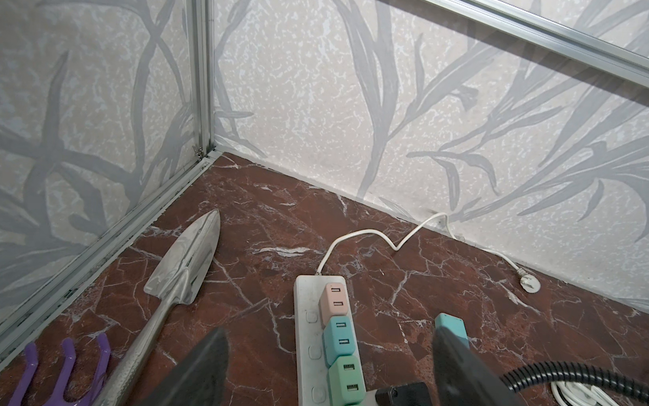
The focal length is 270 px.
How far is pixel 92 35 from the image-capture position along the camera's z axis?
33.7 centimetres

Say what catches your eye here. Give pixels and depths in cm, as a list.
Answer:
- pink plug (335, 299): 34.8 cm
- purple hand rake (58, 378): 29.0 cm
- metal trowel (187, 268): 38.7 cm
- white power strip (306, 349): 34.4 cm
- teal plug (339, 335): 31.9 cm

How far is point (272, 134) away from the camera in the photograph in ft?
1.999

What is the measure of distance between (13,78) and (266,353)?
403mm

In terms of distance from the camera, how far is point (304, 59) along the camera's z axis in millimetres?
499

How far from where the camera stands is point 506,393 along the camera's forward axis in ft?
0.218

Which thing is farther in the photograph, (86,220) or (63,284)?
(86,220)

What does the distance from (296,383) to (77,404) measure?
0.223m

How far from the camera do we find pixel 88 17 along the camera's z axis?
0.326 metres

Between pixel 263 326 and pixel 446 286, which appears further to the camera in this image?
pixel 446 286

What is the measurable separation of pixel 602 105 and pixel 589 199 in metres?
0.188

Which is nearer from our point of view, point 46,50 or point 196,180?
point 46,50

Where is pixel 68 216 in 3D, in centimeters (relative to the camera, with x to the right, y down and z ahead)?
(-36.9, 1.8, 39.2)

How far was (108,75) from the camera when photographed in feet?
1.228

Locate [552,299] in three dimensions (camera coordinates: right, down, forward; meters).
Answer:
(0.483, 0.190, 0.561)

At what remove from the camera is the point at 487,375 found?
0.072 metres

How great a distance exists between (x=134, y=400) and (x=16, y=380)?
0.372 ft

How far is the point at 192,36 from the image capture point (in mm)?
490
